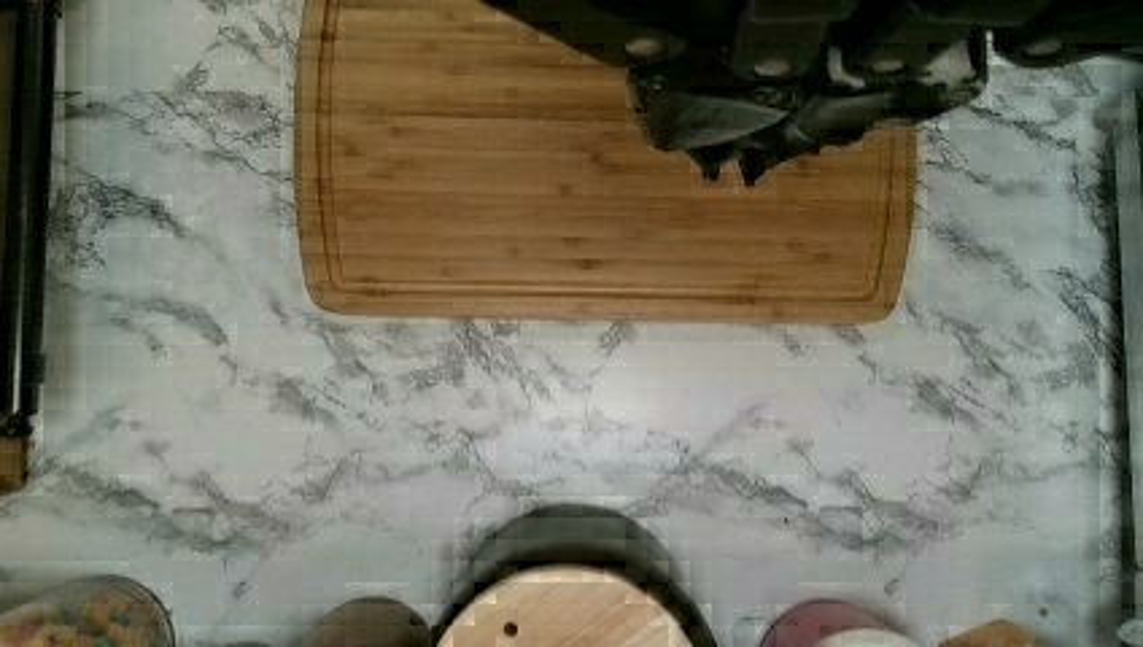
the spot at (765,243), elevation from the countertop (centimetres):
2.0
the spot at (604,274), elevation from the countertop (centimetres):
2.0
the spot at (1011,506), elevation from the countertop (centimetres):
0.0
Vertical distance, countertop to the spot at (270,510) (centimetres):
0.0
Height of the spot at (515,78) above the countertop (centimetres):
1.7
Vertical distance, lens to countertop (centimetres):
57.6
